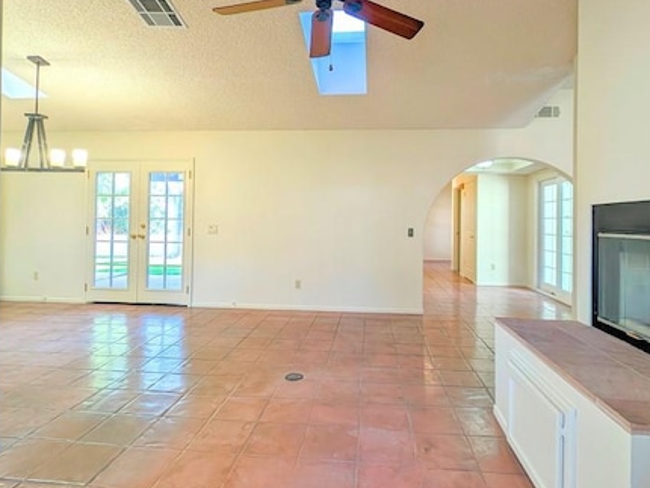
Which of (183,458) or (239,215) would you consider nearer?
(183,458)

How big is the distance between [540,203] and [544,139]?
2.34 meters

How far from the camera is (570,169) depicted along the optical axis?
213 inches

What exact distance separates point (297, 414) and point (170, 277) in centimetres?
407

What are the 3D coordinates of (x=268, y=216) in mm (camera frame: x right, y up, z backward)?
(-820, 425, -5824)

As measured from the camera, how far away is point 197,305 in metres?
6.01

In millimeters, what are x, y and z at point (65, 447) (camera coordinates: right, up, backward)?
(-1435, -1122, -2349)

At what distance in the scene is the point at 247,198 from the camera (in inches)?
230

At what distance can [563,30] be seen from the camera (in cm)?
321

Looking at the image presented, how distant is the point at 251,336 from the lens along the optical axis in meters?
4.54

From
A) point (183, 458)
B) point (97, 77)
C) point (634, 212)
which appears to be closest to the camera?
point (634, 212)

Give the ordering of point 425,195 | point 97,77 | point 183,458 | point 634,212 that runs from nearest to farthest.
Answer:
point 634,212, point 183,458, point 97,77, point 425,195

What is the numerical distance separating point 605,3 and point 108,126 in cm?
614

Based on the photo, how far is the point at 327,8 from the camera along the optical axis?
7.13 feet

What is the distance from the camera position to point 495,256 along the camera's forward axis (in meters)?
8.01

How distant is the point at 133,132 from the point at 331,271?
3.68 metres

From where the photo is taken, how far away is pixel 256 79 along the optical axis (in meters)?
4.39

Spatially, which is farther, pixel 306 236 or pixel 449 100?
pixel 306 236

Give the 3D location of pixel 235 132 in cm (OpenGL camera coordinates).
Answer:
(-132, 168, -579)

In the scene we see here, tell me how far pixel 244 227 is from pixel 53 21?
3176 mm

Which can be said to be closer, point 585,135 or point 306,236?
point 585,135

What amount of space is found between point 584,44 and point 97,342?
5.03 meters

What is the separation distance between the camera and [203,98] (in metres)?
4.88
